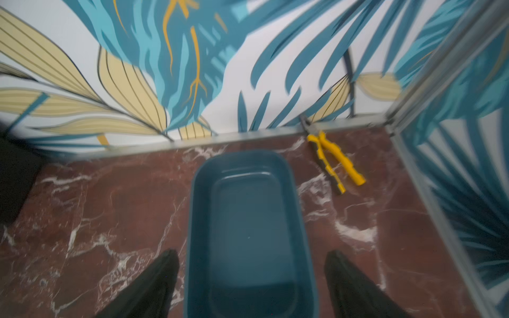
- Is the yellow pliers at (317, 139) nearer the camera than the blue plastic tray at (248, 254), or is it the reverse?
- Depth-wise, of the yellow pliers at (317, 139) and the blue plastic tray at (248, 254), the nearer is the blue plastic tray.
